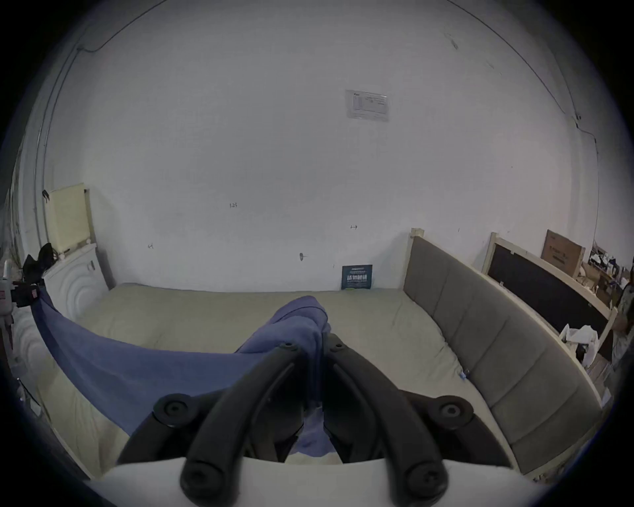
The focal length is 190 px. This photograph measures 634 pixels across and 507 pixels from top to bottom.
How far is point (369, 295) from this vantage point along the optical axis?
948 millimetres

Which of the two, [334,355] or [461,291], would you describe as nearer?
[334,355]

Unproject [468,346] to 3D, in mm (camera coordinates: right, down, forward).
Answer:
(501, 304, 437)

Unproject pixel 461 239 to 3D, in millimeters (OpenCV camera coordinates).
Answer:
(965, -99, 1010)

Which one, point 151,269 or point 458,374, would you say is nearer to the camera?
point 458,374

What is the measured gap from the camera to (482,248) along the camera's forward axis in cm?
105.4

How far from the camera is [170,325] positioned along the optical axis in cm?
64.7

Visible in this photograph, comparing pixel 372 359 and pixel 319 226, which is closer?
pixel 372 359

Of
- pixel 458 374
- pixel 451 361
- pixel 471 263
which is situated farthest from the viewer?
pixel 471 263

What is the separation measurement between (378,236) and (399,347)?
0.57m

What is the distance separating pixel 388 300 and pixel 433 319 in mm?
259

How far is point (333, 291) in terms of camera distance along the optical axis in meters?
1.01

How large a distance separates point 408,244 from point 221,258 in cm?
103.7

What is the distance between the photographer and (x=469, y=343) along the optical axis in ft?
1.44

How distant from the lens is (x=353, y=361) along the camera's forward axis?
0.08 m

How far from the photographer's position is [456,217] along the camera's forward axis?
37.54 inches

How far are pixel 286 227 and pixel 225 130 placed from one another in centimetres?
59.1

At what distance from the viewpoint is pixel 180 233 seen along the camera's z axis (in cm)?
87.6

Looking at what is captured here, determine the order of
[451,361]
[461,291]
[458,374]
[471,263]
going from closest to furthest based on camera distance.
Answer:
1. [458,374]
2. [451,361]
3. [461,291]
4. [471,263]

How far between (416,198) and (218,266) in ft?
3.79

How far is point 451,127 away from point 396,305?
42.26 inches

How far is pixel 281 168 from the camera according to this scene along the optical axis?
2.669 ft

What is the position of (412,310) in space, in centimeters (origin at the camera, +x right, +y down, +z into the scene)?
(44.3, 25.9, 77.2)
